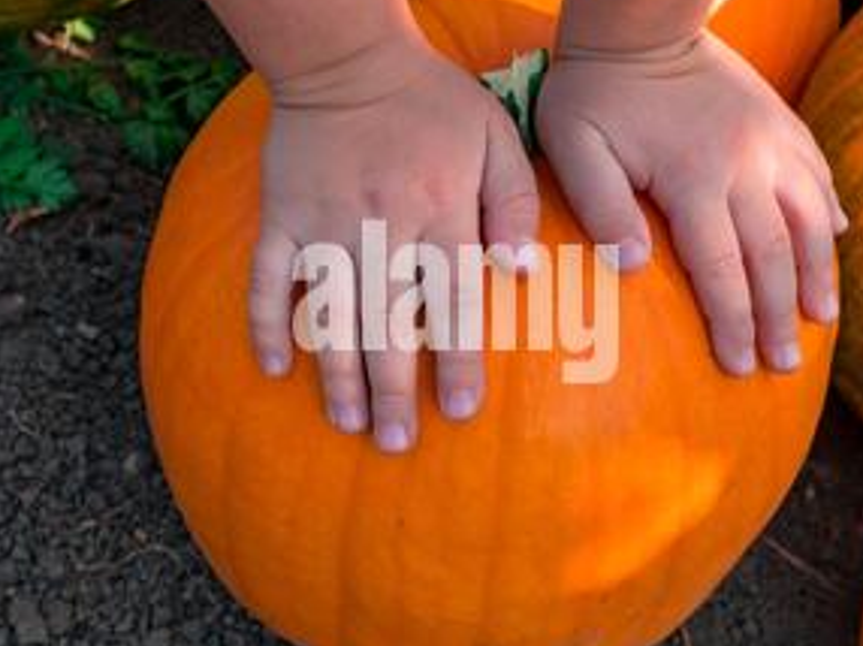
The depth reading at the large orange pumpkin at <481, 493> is 76.2cm.
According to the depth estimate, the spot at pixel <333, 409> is 75.8cm from the camera.
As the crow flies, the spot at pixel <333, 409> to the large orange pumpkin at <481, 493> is 5.3cm.
